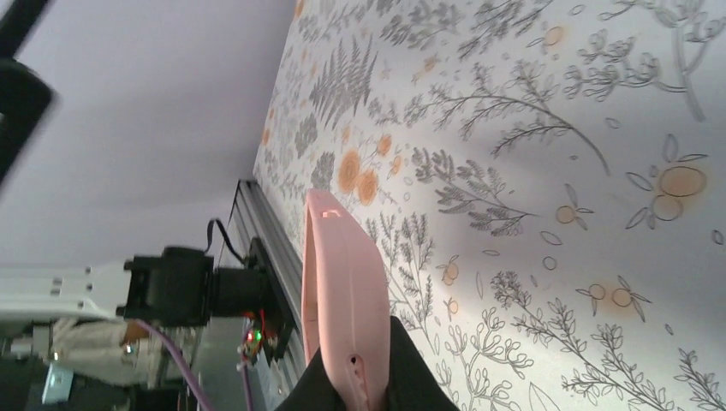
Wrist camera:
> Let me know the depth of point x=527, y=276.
Point x=527, y=276 lies at roughly 6.8 inches from the camera.
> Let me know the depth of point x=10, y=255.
Point x=10, y=255 lies at roughly 23.8 inches from the camera.
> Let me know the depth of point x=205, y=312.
Point x=205, y=312 lies at roughly 16.3 inches from the camera.
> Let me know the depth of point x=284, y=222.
Point x=284, y=222 lies at roughly 18.7 inches from the camera.
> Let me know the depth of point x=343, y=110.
Point x=343, y=110 lies at roughly 14.7 inches from the camera.
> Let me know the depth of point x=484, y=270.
Point x=484, y=270 lies at roughly 7.7 inches from the camera.
